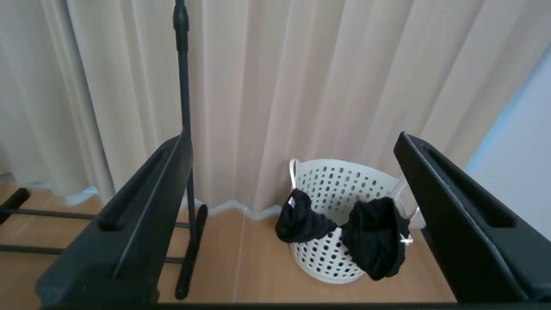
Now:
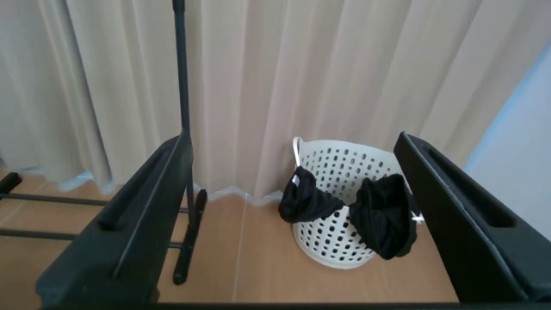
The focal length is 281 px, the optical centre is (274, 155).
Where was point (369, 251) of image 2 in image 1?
[361, 268]
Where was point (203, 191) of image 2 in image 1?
[204, 206]
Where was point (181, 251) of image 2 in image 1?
[182, 267]
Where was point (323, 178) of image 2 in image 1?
[319, 195]
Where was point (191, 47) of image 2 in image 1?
[193, 74]
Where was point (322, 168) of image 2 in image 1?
[318, 185]
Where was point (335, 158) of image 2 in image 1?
[330, 175]
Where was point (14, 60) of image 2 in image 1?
[25, 86]
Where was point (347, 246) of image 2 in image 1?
[340, 264]
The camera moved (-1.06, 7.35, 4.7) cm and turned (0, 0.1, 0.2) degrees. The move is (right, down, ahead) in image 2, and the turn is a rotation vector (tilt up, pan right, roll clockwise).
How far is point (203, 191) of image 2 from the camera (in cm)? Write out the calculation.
Same point in image 1: (204, 206)
Lens distortion: small
Corrected for the turn = (204, 206) rotated by (0, -0.1, -0.2) degrees = (204, 206)
Shift in y = 206 - 191 = 15 px
Pixels from centre = 206 - 155 = 51 px
Depth = (focal length · move down - pixels from centre · move ahead) / shift = (281 · 7.35 - 51 · 4.7) / 15 = (2065.35 - 239.7) / 15 = 1825.65 / 15 = 121.7 cm
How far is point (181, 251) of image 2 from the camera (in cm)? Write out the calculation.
Same point in image 1: (182, 267)
Lens distortion: small
Corrected for the turn = (182, 267) rotated by (0, -0.1, -0.2) degrees = (182, 267)
Shift in y = 267 - 251 = 16 px
Pixels from centre = 267 - 155 = 112 px
Depth = (focal length · move down - pixels from centre · move ahead) / shift = (281 · 7.35 - 112 · 4.7) / 16 = (2065.35 - 526.4) / 16 = 1538.95 / 16 = 96.2 cm
